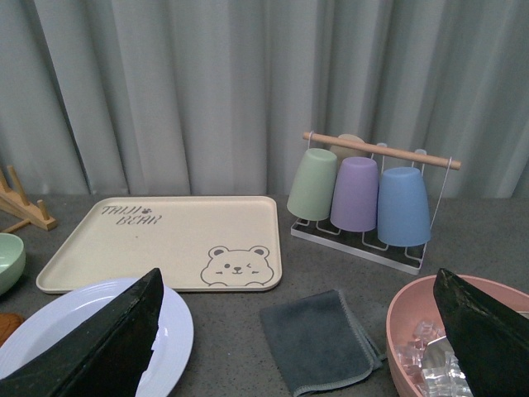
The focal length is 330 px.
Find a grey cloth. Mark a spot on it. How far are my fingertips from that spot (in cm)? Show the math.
Where the fingertips would meet: at (290, 276), depth ~ 10.0 cm
Grey cloth: at (322, 349), depth ~ 40.5 cm
Ahead = object depth - fingertip depth = 40.5 - 10.0 = 30.5 cm
Right of the fingertips ~ 6.4 cm
Down from the fingertips ~ 15.9 cm
Straight-line distance = sqrt(ahead**2 + right**2 + down**2) = sqrt(30.5**2 + 6.4**2 + 15.9**2) = 35.0 cm
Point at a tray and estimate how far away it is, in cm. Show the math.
Pixel: (216, 243)
Opposite edges: (62, 245), (279, 242)
Size in the image = sqrt((279 - 62)**2 + (245 - 242)**2) = 217 px
Real size ~ 38.9 cm
Distance from the camera = focal length * real size / size in the image = 330 * 38.9 / 217 = 59.2 cm
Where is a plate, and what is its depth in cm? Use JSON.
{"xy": [41, 331], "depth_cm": 39.9}
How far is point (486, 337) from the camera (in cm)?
7.9
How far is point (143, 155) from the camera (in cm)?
69.6
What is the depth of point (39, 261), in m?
0.561
